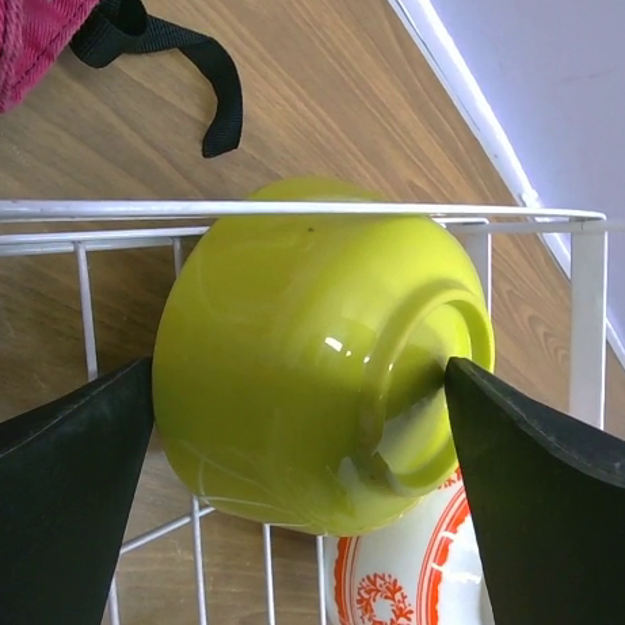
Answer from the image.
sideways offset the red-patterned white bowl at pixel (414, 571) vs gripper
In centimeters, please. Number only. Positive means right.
3.8
